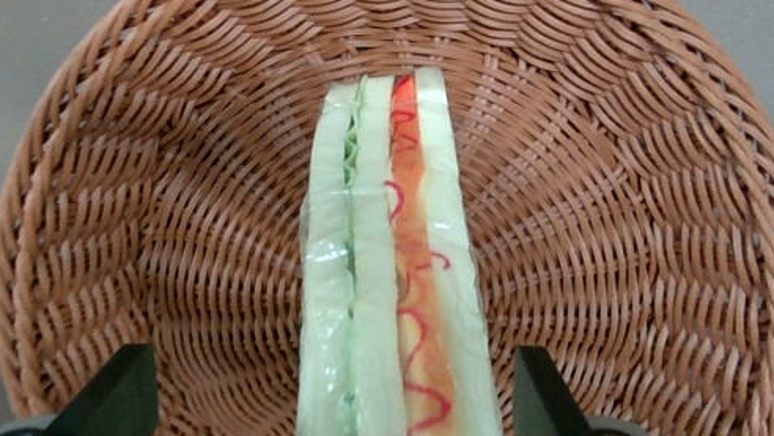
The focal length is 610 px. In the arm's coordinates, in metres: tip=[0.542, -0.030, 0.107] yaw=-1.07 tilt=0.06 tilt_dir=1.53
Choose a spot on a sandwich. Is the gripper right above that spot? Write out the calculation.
Sandwich: at (389, 296)
Spot straight below the gripper: (339, 356)
Gap right in the picture ≈ 0.013 m
Gap up in the picture ≈ 0.013 m
Picture right, in the arm's axes = (cos(yaw), sin(yaw)) = (cos(-1.07), sin(-1.07)) = (0.480, -0.877)
Picture up, in the arm's axes = (-sin(yaw), cos(yaw)) = (0.877, 0.480)
Move = gap right * picture right + gap up * picture up = 0.013 * (0.480, -0.877) + 0.013 * (0.877, 0.480) = (0.018, -0.005) m
New position = tip + move = (0.542, -0.030) + (0.018, -0.005) = (0.560, -0.035) m
Distance to move = sqrt(0.018^2 + (-0.005)^2) = 0.019 m
Lined up (within 0.02 m)? 0.019 < 0.02, so yes
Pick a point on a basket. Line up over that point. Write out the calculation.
Basket: at (634, 169)
Spot straight below the gripper: (339, 356)
Gap right in the picture ≈ 0.110 m
Gap up in the picture ≈ 0.036 m
Picture right, in the arm's axes = (cos(yaw), sin(yaw)) = (cos(-1.07), sin(-1.07)) = (0.480, -0.877)
Picture up, in the arm's axes = (-sin(yaw), cos(yaw)) = (0.877, 0.480)
Move = gap right * picture right + gap up * picture up = 0.110 * (0.480, -0.877) + 0.036 * (0.877, 0.480) = (0.084, -0.079) m
New position = tip + move = (0.542, -0.030) + (0.084, -0.079) = (0.626, -0.109) m
Distance to move = sqrt(0.084^2 + (-0.079)^2) = 0.115 m
Lined up before moving (within 0.02 m)? 0.115 >= 0.02, so no
